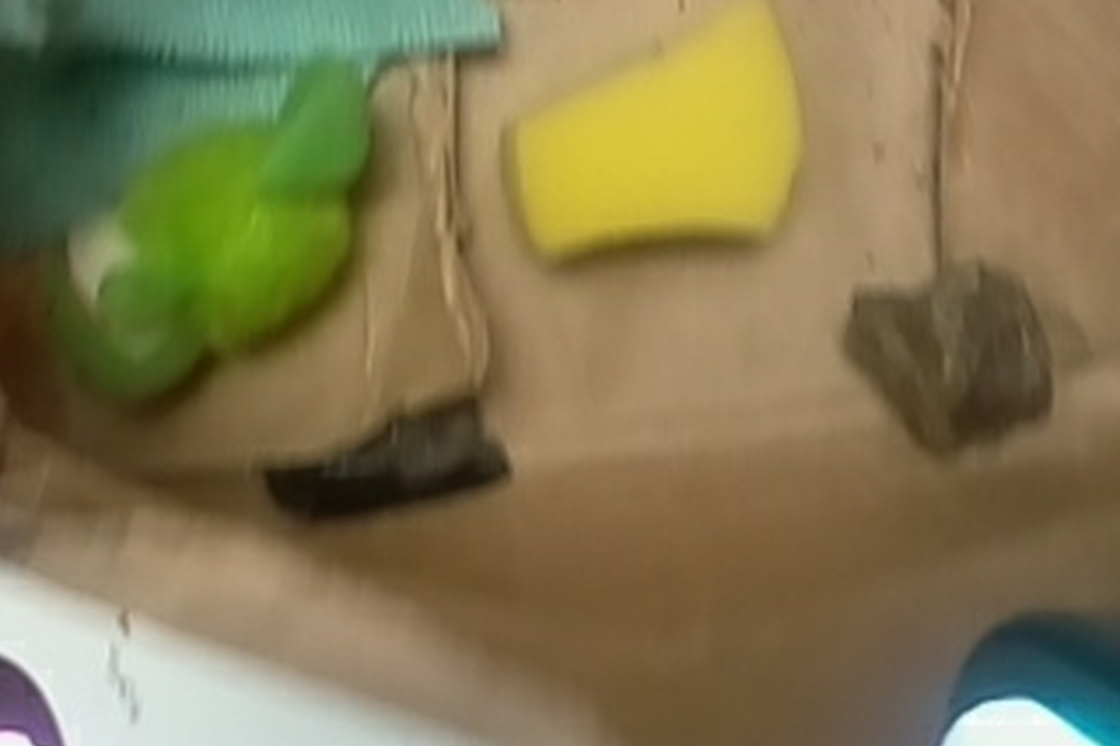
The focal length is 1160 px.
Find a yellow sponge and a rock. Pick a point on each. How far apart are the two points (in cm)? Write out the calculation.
Yellow sponge: pixel (659, 134), depth ≈ 21.5 cm
Rock: pixel (953, 355), depth ≈ 21.8 cm
Difference across the image ≈ 7.0 cm
Depth difference = 21.8 − 21.5 = 0.3 cm
Total distance = √(difference across the image² + depth difference²) = √(7.0² + 0.3²) = 7.0 cm
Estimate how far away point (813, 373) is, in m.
0.247
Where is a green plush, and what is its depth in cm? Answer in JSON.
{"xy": [218, 246], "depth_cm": 21.0}
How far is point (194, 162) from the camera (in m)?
0.215
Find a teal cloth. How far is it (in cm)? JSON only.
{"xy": [183, 26], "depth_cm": 23.1}
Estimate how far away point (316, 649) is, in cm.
10.8
